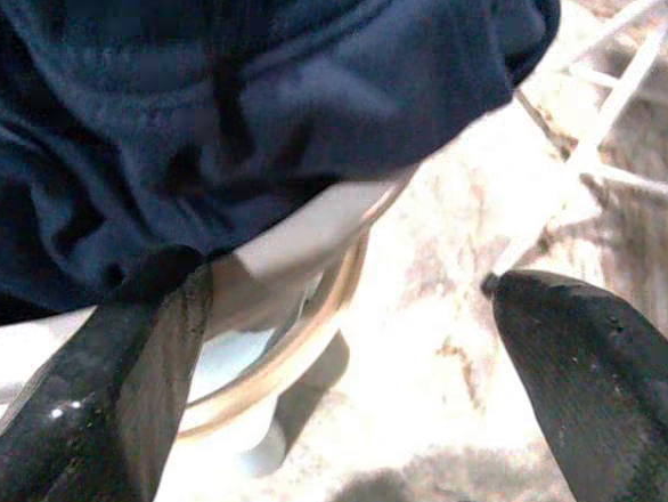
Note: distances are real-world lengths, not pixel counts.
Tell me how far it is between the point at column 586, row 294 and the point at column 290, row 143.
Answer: 62 mm.
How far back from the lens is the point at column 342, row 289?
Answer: 238 mm.
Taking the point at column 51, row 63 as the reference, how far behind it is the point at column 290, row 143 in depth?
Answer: 24 mm.
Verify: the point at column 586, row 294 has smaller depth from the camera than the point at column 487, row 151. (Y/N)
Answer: Y.
